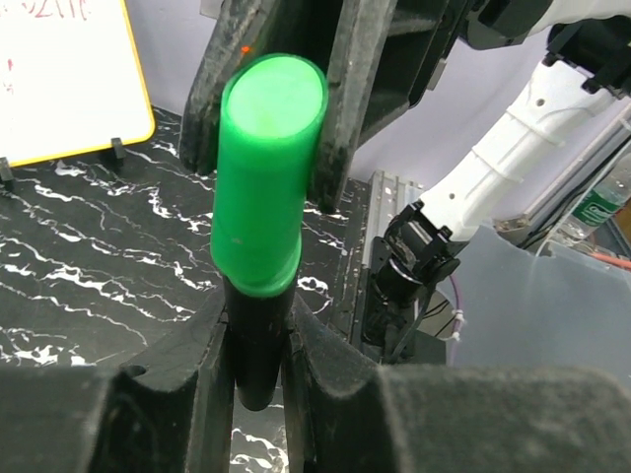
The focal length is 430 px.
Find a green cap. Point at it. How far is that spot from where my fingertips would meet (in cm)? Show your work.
Where the fingertips would meet: pixel (257, 291), depth ≈ 14.9 cm
Green cap: pixel (273, 108), depth ≈ 6.0 cm
Forward = object depth − fingertip depth = 6.0 − 14.9 = -8.9 cm
Right of the fingertips ≈ 0.4 cm
Down from the fingertips ≈ -3.6 cm
Total distance = √(forward² + right² + down²) = √((-8.9)² + 0.4² + (-3.6)²) = 9.6 cm
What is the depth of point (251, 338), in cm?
10.0
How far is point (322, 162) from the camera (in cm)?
6.3
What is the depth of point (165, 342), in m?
0.093
